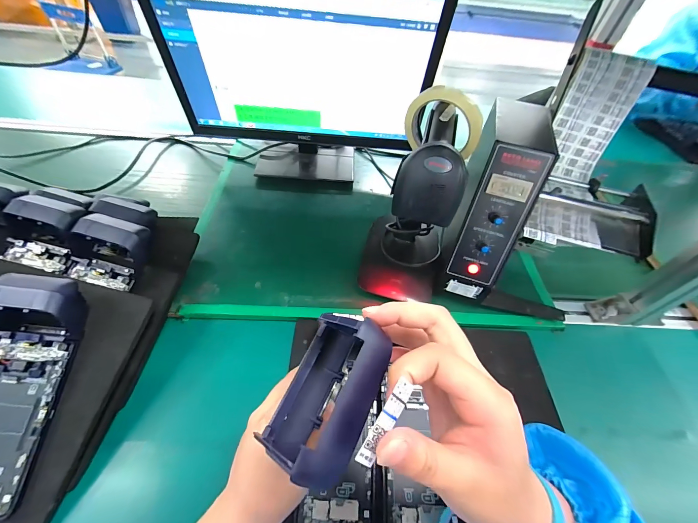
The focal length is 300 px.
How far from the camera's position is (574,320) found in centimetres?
51.2

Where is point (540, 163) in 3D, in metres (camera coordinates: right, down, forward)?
(0.223, -0.114, 0.347)

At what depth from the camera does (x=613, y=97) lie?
0.376 metres

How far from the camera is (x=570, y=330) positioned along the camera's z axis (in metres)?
0.614

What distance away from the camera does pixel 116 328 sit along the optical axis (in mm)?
339

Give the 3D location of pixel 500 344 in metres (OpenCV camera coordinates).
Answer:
(0.220, 0.121, 0.433)

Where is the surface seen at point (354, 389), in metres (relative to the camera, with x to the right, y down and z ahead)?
(0.002, 0.061, 0.142)

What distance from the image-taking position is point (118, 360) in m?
0.332

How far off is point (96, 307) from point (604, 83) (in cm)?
67.4

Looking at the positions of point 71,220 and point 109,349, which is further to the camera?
point 71,220

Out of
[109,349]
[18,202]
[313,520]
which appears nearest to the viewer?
[313,520]

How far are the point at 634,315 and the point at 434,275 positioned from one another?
12.65 inches

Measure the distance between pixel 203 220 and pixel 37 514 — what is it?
40.5 centimetres

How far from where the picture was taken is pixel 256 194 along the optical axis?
61.7 cm

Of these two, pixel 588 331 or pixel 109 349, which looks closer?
pixel 109 349

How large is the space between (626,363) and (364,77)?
0.678 meters

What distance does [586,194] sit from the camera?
404mm

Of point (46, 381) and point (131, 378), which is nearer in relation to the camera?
point (46, 381)

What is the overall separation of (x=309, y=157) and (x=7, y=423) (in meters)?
0.586

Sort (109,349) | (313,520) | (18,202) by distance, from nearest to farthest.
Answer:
1. (313,520)
2. (109,349)
3. (18,202)

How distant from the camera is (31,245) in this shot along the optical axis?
0.388m

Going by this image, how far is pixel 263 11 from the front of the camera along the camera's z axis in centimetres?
42.5

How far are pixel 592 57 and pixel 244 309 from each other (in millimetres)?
564
